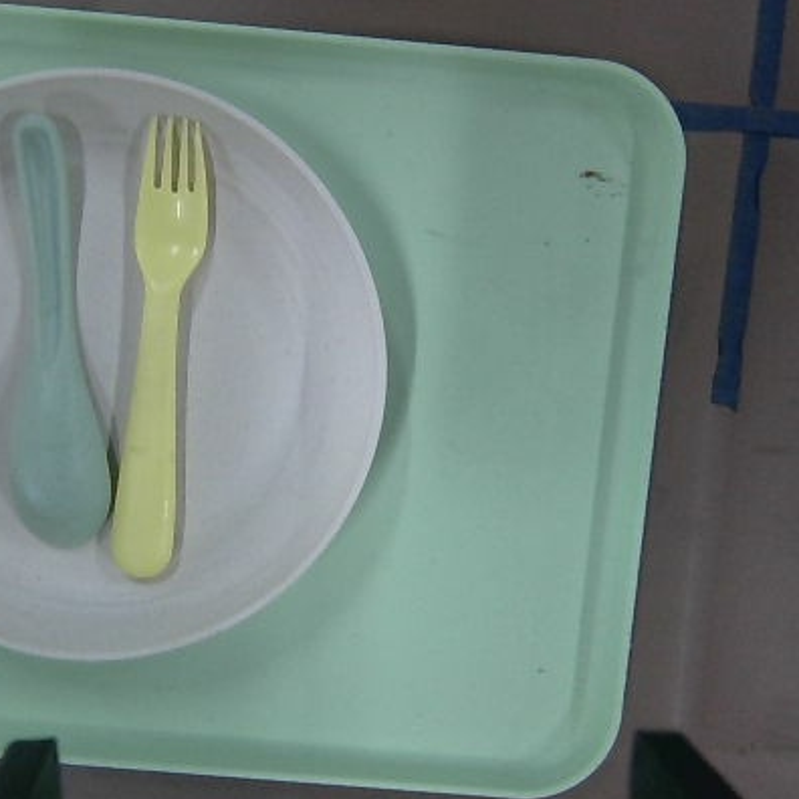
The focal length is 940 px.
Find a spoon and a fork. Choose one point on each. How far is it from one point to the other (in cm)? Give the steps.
Spoon: at (61, 485), depth ≈ 33.6 cm
Fork: at (174, 196), depth ≈ 32.5 cm
Gap across the image ≈ 10.9 cm
Depth gap = 33.6 − 32.5 = 1.1 cm
Straight-line distance = √(gap across the image² + depth gap²) = √(10.9² + 1.1²) = 11.0 cm
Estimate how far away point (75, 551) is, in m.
0.343
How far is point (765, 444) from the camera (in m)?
0.345
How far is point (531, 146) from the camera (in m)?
0.337
